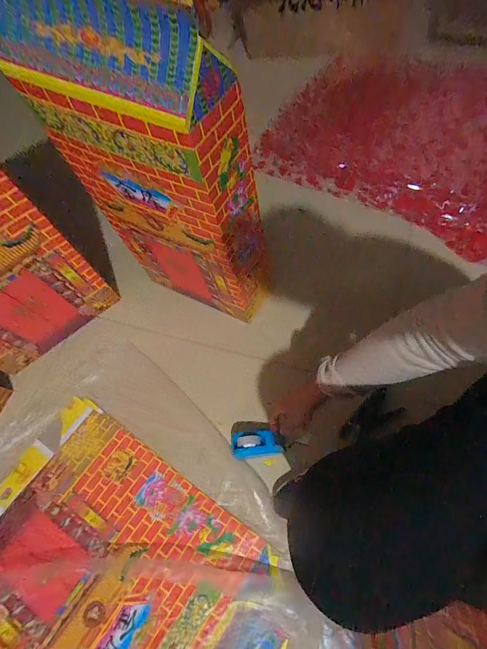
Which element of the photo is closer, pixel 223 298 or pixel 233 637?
pixel 233 637

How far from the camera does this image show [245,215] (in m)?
0.62

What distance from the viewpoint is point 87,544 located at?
26.34 inches

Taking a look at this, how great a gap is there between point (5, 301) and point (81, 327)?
18.8cm

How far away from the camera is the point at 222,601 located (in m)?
0.58

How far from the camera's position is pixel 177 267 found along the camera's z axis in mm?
794

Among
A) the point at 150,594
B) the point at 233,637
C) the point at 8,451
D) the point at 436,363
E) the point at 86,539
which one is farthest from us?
the point at 8,451

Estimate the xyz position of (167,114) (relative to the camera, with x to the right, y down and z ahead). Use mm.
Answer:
(-81, -241, 431)

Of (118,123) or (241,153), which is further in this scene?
(241,153)

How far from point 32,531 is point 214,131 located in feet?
2.70

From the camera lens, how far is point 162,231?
684mm

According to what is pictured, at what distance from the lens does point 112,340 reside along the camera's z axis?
0.90 metres

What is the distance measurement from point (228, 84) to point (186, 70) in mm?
63

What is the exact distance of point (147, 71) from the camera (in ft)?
1.45

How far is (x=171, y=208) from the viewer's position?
1.958 ft

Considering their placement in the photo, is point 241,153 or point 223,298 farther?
point 223,298

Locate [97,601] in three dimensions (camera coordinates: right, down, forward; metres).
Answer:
(-0.271, 0.536, 0.618)

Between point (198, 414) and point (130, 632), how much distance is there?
1.368ft

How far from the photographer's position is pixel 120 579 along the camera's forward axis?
626 mm

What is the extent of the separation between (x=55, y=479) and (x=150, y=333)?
38.5 cm

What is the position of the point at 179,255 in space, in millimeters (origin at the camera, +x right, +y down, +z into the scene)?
(-123, -136, 737)

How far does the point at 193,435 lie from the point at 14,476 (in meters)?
0.40

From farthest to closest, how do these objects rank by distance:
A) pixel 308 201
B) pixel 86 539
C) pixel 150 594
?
pixel 308 201, pixel 86 539, pixel 150 594
